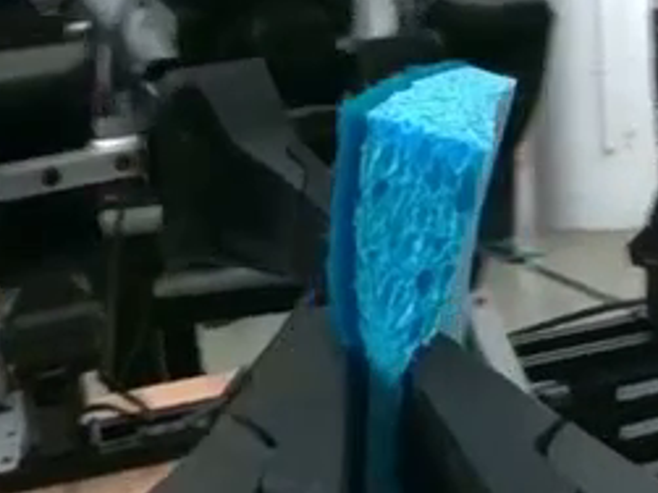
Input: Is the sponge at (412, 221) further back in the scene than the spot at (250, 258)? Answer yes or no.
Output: no
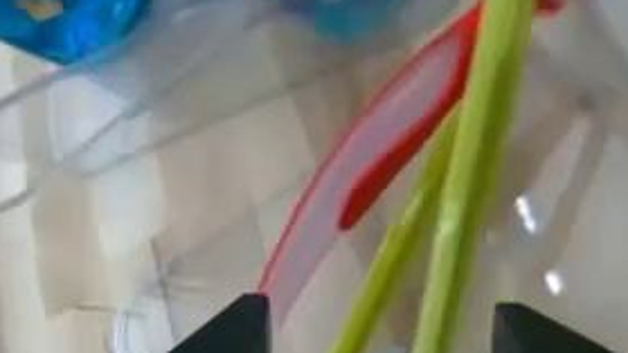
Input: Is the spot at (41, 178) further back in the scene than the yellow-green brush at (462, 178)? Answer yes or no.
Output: yes
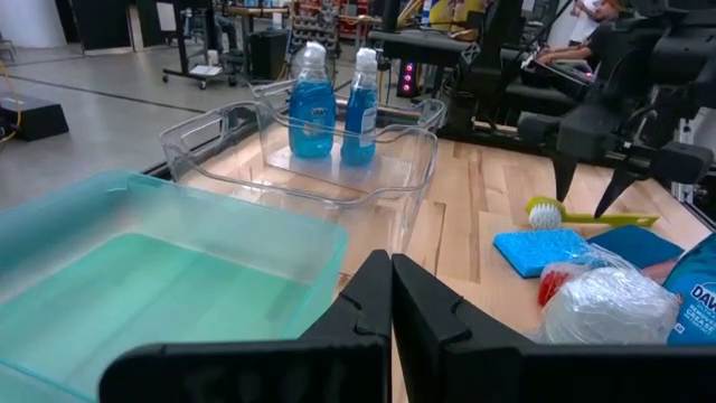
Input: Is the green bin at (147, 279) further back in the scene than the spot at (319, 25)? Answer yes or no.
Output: no
